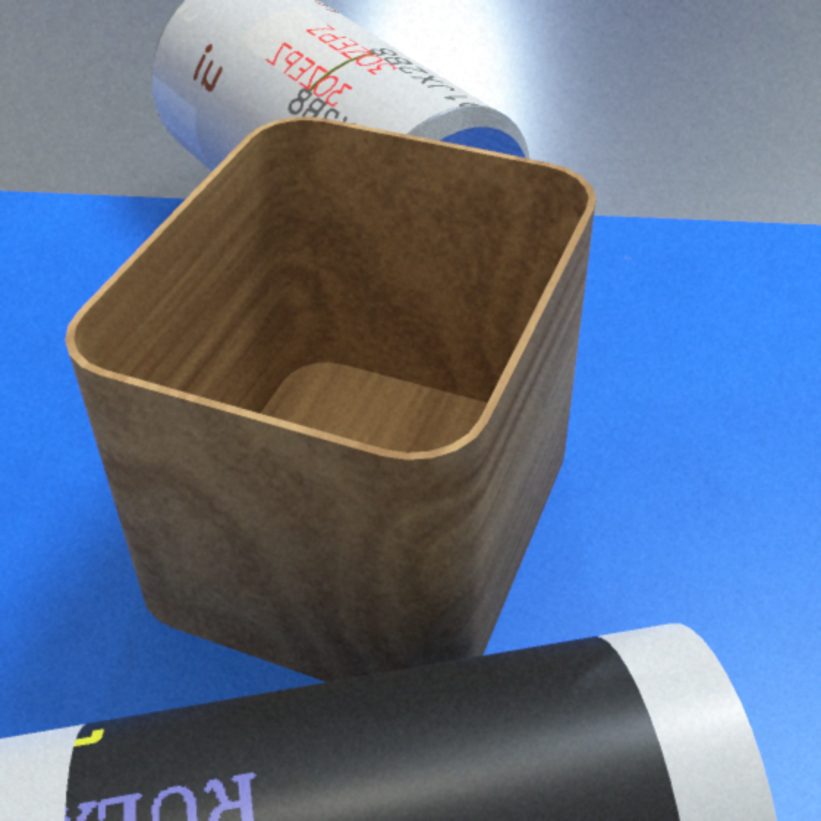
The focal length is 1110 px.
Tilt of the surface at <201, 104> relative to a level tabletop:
71 degrees
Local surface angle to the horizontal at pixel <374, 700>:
27 degrees
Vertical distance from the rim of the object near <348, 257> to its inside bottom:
7.8 centimeters
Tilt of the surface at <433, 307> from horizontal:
90 degrees
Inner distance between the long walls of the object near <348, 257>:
8.1 centimeters
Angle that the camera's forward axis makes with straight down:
46 degrees
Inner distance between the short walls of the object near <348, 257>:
9.4 centimeters
